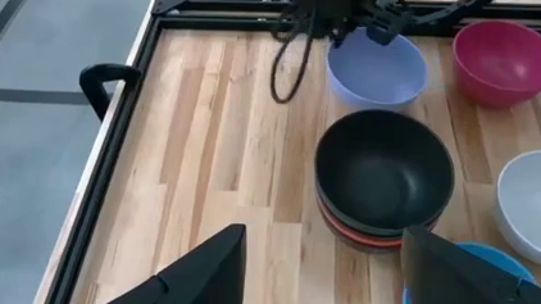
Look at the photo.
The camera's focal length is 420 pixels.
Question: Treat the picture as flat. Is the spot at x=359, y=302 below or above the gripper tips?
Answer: below

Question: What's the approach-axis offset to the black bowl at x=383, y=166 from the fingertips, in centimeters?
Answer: approximately 39.1 centimeters

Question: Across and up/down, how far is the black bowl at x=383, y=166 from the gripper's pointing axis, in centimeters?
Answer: right by 10.0 centimeters, then down by 11.1 centimeters

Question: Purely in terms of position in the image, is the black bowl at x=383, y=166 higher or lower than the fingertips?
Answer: higher

